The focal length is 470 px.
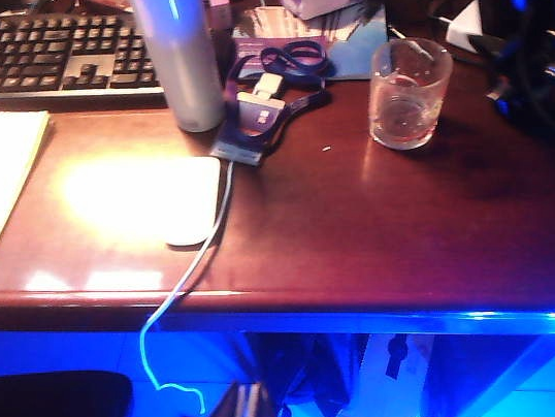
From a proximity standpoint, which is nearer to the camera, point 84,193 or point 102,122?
point 84,193

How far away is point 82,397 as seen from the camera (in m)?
0.66

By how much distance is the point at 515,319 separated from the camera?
405mm

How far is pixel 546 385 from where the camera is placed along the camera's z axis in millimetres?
1150

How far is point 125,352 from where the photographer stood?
129.9 cm

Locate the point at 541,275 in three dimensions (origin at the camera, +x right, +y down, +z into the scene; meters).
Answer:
(0.237, 0.060, 0.416)

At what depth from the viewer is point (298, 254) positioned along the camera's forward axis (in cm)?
44.6

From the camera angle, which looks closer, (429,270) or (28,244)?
(429,270)

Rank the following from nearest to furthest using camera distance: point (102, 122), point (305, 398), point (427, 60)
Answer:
point (427, 60), point (102, 122), point (305, 398)

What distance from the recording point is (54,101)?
577 millimetres

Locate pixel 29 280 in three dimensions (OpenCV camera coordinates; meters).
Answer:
(-0.234, 0.068, 0.454)

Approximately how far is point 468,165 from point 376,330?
20.2 cm

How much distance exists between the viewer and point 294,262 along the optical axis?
0.44 metres

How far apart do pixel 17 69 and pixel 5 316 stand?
311 mm

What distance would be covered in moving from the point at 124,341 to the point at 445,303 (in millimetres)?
1108

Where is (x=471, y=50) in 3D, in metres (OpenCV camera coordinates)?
(0.246, -0.200, 0.584)

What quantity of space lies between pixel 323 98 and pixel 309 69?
0.04 m

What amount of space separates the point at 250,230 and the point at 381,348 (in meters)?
0.68

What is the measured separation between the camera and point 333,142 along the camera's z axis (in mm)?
522

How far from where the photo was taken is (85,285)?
447 millimetres

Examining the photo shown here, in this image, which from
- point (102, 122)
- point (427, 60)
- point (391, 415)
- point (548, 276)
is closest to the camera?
point (548, 276)

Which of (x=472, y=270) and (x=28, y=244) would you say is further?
(x=28, y=244)

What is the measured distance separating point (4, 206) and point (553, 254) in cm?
54.2
